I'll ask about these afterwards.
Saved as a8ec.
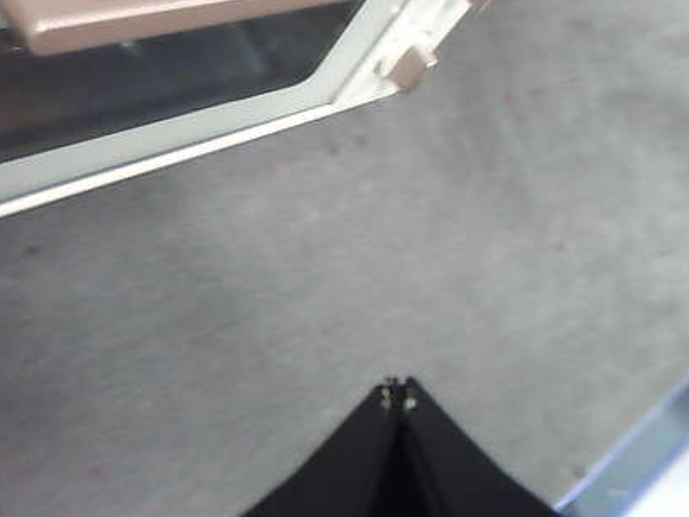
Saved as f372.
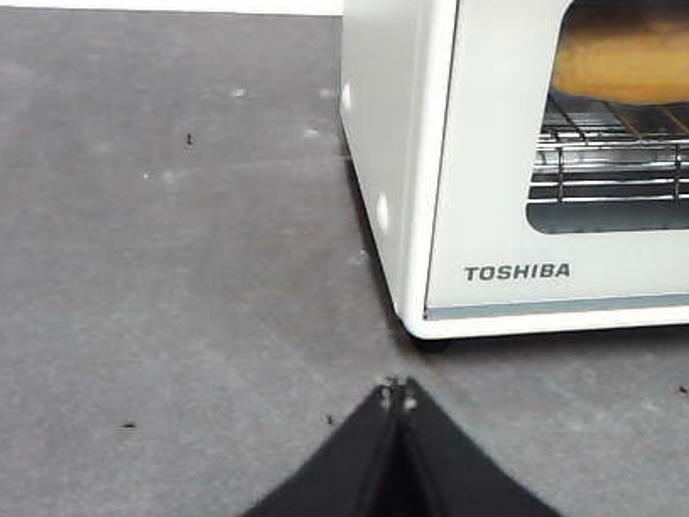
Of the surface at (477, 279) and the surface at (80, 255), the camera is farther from the surface at (80, 255).
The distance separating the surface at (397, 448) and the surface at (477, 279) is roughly 7.0 inches.
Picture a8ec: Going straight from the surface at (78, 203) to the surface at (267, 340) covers 4.7 inches.
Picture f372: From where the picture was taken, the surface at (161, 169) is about 17.6 inches away.
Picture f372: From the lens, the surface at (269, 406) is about 11.5 inches away.
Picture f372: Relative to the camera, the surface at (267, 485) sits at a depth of 10.3 inches.
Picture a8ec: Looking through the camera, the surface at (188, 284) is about 16.1 inches away.
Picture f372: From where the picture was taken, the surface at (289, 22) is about 27.3 inches away.
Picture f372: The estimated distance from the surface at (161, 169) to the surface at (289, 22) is 11.8 inches.
